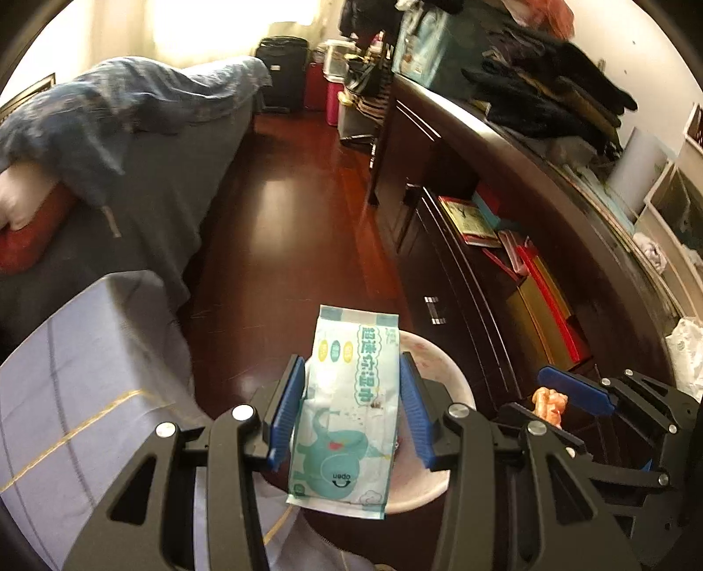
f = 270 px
Next: depth of the point at (414, 231) minus depth of the point at (551, 113). No need to be exact.
=> 51 cm
What's the distance between the point at (328, 457) and the point at (551, 113)? No need to be exact.
=> 50 cm
The point at (343, 412) is how far from the camera? No need to be exact.
=> 10 cm
